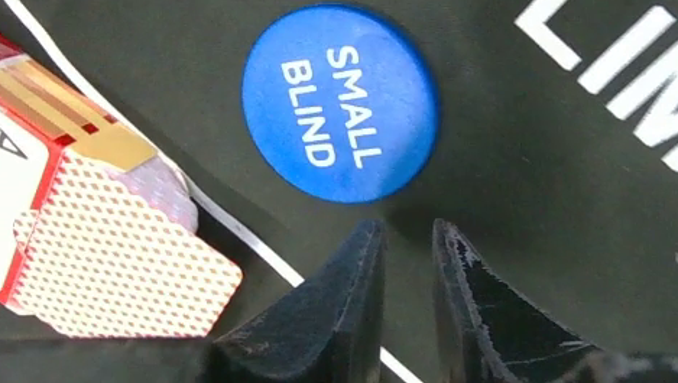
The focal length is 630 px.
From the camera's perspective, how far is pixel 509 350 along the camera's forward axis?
0.075 metres

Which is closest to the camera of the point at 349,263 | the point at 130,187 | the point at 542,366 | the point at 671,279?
the point at 542,366

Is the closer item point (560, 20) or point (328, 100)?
point (560, 20)

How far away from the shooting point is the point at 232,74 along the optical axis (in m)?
0.160

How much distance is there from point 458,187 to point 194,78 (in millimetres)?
73

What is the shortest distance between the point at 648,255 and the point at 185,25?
0.407ft

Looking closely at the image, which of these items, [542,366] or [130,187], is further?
[130,187]

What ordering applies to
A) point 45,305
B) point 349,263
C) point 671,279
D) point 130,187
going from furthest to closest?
1. point 45,305
2. point 130,187
3. point 671,279
4. point 349,263

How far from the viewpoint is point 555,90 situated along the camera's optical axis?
0.131 metres

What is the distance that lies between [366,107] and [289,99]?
0.063 feet

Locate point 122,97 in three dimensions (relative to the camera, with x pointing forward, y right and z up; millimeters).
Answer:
(176, -58, 26)

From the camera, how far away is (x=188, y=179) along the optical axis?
0.178m

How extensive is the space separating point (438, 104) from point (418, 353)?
73 millimetres

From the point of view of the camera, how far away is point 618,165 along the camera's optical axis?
0.132 meters

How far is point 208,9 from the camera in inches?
6.07

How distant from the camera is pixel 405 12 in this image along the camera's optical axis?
0.445ft

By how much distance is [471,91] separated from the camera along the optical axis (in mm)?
138

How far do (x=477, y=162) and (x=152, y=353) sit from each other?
0.387ft

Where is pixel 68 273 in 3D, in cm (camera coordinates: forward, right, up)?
(18.5, -7.4, -2.3)

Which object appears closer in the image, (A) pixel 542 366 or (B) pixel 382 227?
(A) pixel 542 366

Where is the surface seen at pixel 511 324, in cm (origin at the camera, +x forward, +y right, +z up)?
(8.4, 2.3, -1.8)

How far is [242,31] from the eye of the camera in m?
0.153
